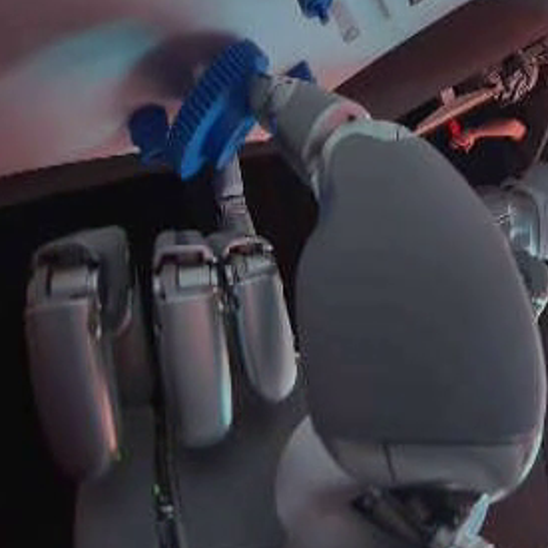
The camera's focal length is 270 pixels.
whats closer to the camera the spot at pixel (94, 80) or the spot at pixel (349, 90) The spot at pixel (94, 80)
How much is the distance from the spot at pixel (156, 34) to the spot at pixel (214, 92) in cm? 3.0cm
Calculate the distance from the spot at pixel (349, 90) to the spot at pixel (94, 80). Measure in cm. 22.8cm
How far does the spot at pixel (186, 16) lie from the point of view of this shot in cm? 7.7cm
